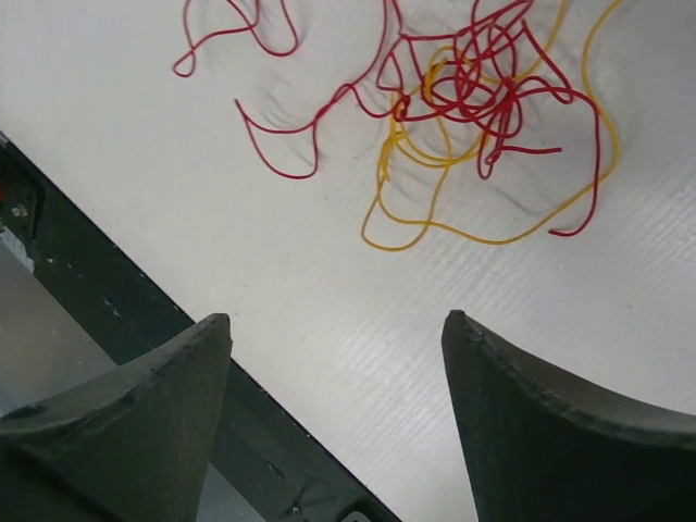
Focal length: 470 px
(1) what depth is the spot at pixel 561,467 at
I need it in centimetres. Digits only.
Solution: 6.9
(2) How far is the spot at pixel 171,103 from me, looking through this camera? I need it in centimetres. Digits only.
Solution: 33.7
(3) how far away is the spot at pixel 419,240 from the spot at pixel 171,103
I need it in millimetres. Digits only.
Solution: 206
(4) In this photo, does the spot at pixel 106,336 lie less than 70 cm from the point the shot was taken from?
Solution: yes
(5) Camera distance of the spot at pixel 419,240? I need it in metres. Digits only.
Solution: 0.278
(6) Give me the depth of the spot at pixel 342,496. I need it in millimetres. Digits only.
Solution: 380
